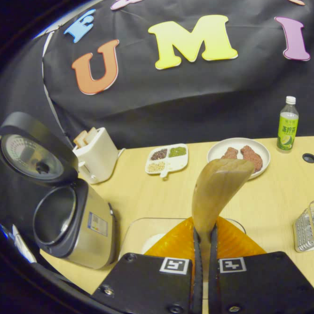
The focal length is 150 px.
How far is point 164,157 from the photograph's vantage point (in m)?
0.571

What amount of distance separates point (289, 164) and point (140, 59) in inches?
30.19

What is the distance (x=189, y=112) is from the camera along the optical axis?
650 mm

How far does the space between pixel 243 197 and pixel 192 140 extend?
46.1cm

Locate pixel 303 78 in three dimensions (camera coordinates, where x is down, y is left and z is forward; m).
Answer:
(-0.426, -0.610, 0.346)

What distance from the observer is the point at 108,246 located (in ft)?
0.895

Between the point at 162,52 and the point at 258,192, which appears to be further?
the point at 162,52

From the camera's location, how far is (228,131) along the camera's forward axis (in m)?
0.648

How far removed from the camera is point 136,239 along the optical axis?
32.8 cm

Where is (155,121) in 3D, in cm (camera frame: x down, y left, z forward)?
(-19.5, 1.6, 71.8)

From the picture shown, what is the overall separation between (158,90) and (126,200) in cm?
52.4

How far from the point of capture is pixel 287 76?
1.257ft

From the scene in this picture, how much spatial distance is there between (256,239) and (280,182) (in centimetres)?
19.8

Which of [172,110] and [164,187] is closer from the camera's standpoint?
[164,187]

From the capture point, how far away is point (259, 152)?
410mm

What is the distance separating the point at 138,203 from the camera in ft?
1.444

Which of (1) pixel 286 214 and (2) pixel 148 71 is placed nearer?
(1) pixel 286 214
